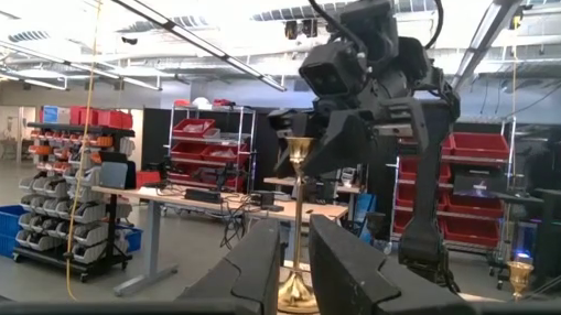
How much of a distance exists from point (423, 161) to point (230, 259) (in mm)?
681

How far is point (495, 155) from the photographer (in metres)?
4.082

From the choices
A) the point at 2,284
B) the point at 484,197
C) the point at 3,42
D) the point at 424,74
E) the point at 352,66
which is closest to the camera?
the point at 352,66

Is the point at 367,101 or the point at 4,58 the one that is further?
the point at 4,58

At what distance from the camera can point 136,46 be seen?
4788mm

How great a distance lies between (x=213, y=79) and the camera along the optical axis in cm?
539.9

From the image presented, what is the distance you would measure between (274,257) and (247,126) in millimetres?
5156

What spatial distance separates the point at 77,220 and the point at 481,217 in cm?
393.5

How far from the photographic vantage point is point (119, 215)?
3.015 m

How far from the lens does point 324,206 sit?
2.518 metres

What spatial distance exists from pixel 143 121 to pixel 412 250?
5203mm

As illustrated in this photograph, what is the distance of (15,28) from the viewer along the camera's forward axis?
4.250 meters

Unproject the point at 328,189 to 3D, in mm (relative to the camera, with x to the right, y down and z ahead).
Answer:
(373, 255, 2797)

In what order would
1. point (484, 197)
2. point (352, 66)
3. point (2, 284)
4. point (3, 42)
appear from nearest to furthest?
point (352, 66) < point (2, 284) < point (484, 197) < point (3, 42)

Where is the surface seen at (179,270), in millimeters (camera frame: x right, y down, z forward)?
(-894, 994, 3058)

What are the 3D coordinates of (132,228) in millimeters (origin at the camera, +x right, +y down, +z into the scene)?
(-1384, 665, 3245)

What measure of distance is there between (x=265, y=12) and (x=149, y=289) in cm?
285.1

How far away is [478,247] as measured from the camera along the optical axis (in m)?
3.917

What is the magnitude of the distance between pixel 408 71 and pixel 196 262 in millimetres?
3172

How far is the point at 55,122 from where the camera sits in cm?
280.6

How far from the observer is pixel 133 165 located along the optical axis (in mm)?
2591

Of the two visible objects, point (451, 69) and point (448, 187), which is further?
point (451, 69)

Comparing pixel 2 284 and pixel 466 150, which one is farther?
pixel 466 150
